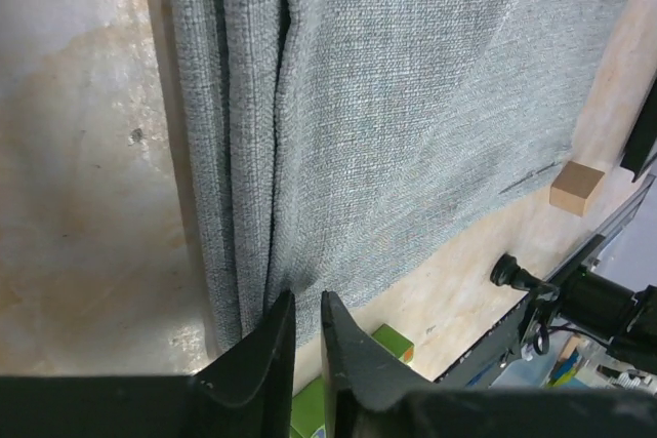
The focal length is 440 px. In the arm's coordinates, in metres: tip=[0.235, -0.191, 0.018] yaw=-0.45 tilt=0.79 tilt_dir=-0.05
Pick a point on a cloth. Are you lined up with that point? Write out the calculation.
Cloth: at (404, 111)
Where the gripper would land, going straight down: (304, 300)
Gap right in the picture ~ 0.037 m
Gap up in the picture ~ 0.058 m
Picture right, in the arm's axes = (cos(yaw), sin(yaw)) = (cos(-0.45), sin(-0.45)) = (0.900, -0.435)
Picture up, in the arm's axes = (-sin(yaw), cos(yaw)) = (0.435, 0.900)
Move = gap right * picture right + gap up * picture up = 0.037 * (0.900, -0.435) + 0.058 * (0.435, 0.900) = (0.059, 0.036) m
Goal = tip + move = (0.235, -0.191) + (0.059, 0.036) = (0.294, -0.155) m
Length of the move = sqrt(0.059**2 + 0.036**2) = 0.069 m
Lined up (within 0.02 m)? 0.069 >= 0.02, so no
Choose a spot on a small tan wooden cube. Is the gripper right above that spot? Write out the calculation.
Small tan wooden cube: at (576, 186)
Where the gripper would land, going straight down: (304, 300)
Gap right in the picture ~ 0.254 m
Gap up in the picture ~ -0.037 m (measured in the arm's xy plane; from this camera angle, the point appears above the landing spot)
Picture right, in the arm's axes = (cos(yaw), sin(yaw)) = (cos(-0.45), sin(-0.45)) = (0.900, -0.435)
Picture up, in the arm's axes = (-sin(yaw), cos(yaw)) = (0.435, 0.900)
Move = gap right * picture right + gap up * picture up = 0.254 * (0.900, -0.435) + (-0.037) * (0.435, 0.900) = (0.213, -0.144) m
Goal = tip + move = (0.235, -0.191) + (0.213, -0.144) = (0.448, -0.335) m
Length of the move = sqrt(0.213**2 + (-0.144)**2) = 0.257 m
Lined up (within 0.02 m)? 0.257 >= 0.02, so no
